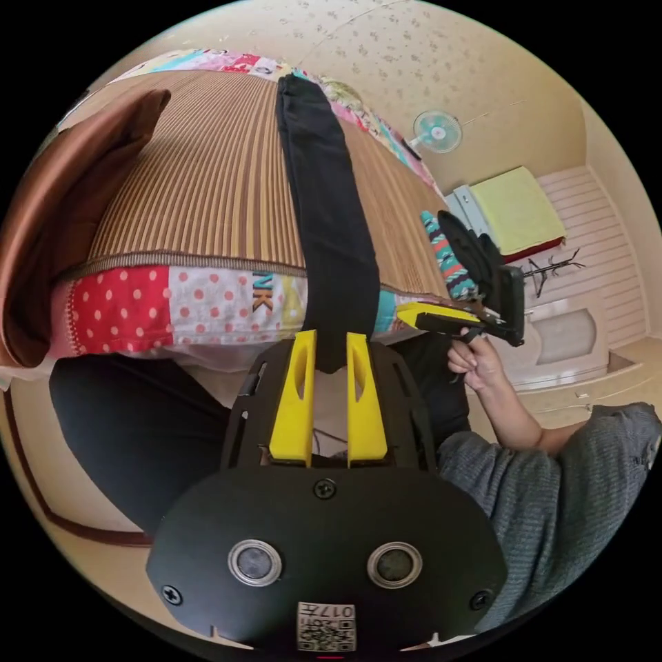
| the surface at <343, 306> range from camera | 29.7 cm |
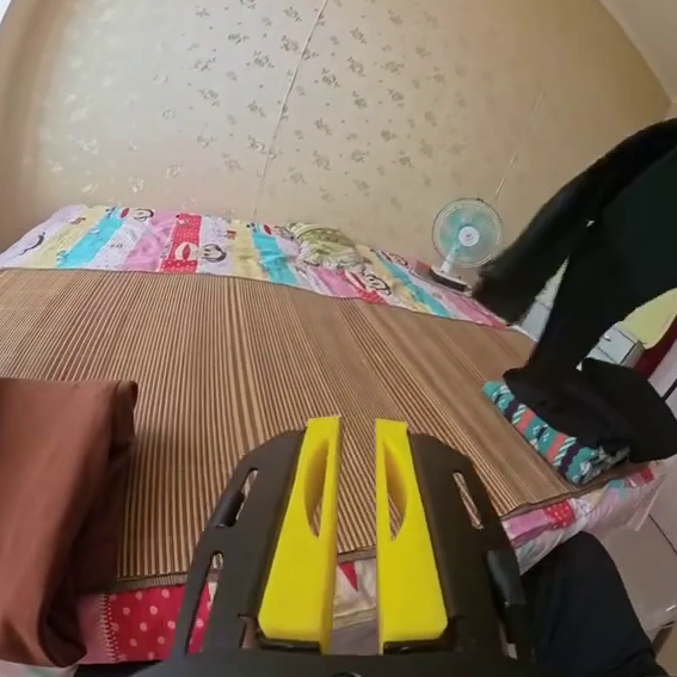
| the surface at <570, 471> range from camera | 66.6 cm |
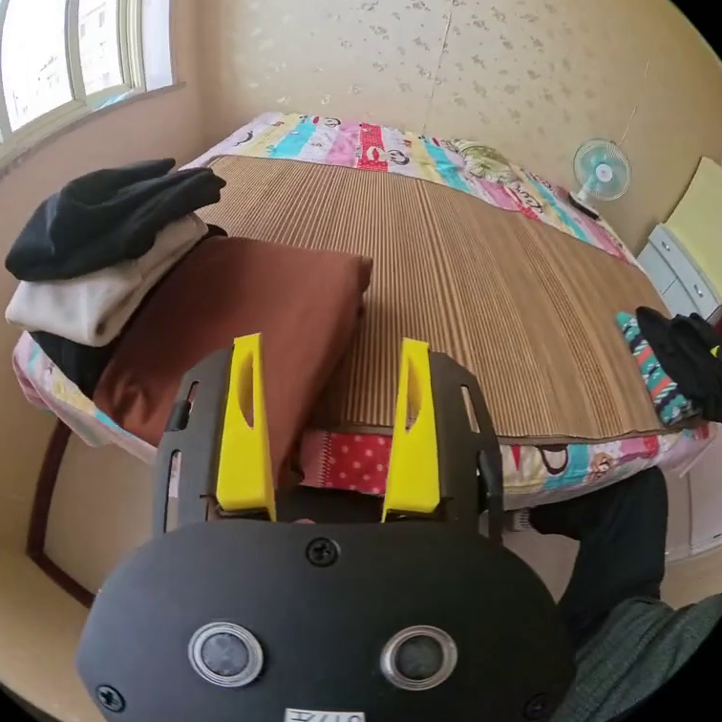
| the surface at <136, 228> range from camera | 23.1 cm |
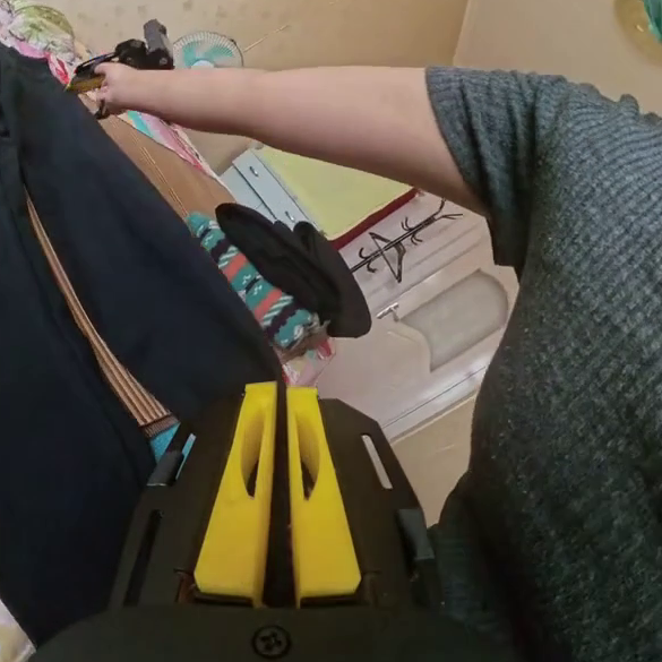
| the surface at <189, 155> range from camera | 122.0 cm |
